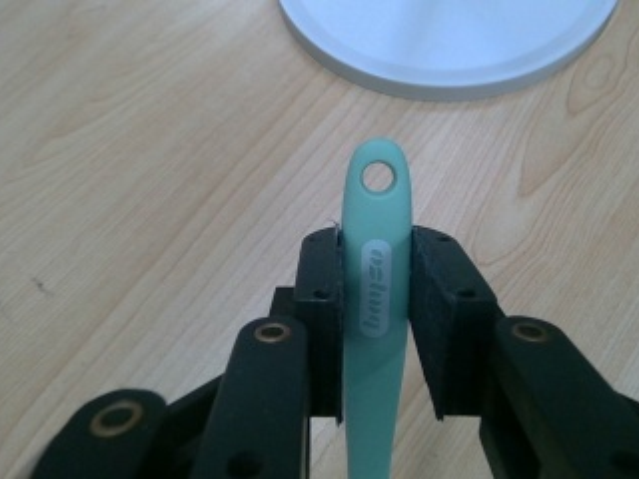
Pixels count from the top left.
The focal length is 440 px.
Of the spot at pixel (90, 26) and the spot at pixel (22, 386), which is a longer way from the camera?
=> The spot at pixel (90, 26).
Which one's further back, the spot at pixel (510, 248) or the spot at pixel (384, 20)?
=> The spot at pixel (384, 20).
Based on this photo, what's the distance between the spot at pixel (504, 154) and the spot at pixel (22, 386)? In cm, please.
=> ~26.4 centimeters.
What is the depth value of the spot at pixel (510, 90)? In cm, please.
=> ~23.1 centimeters.
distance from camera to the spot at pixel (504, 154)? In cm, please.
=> ~22.1 centimeters.
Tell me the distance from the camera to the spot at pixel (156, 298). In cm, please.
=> ~21.8 centimeters.
